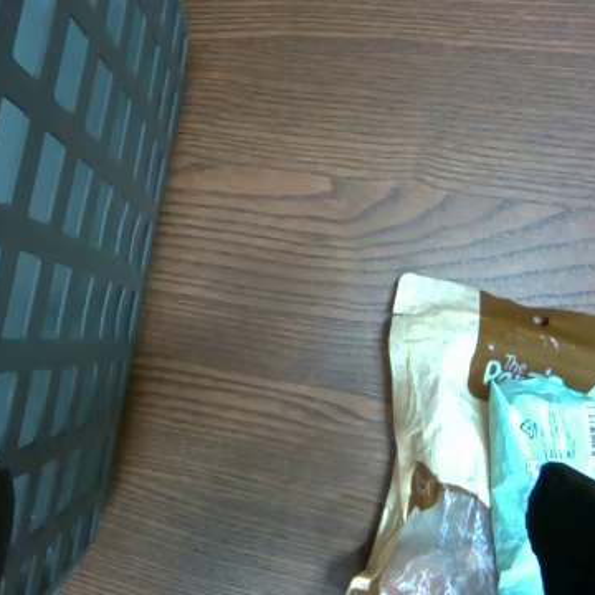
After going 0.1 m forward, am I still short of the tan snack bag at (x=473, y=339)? Yes
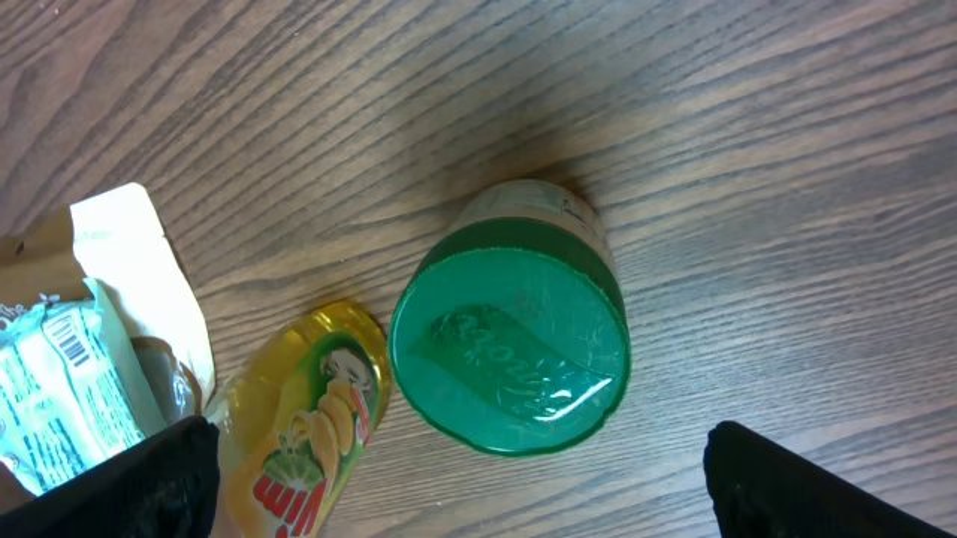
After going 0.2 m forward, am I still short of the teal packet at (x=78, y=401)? No
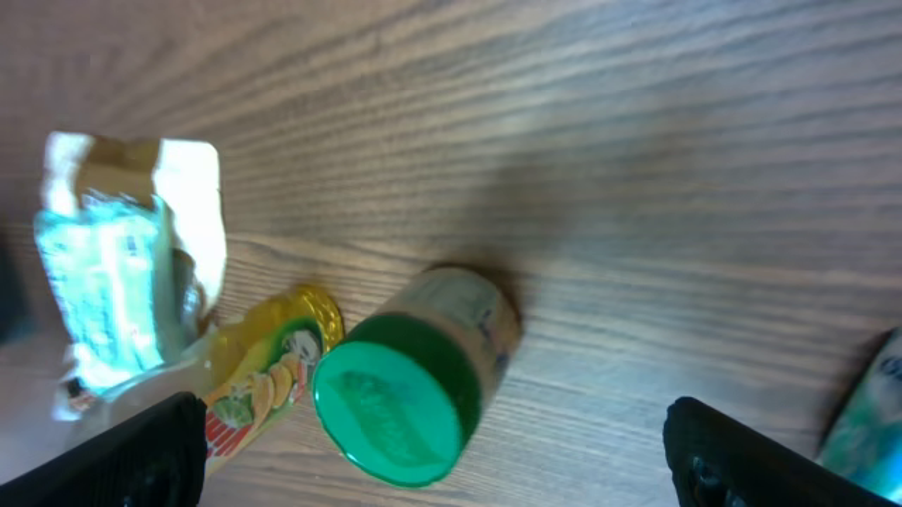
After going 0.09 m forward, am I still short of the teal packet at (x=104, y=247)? Yes
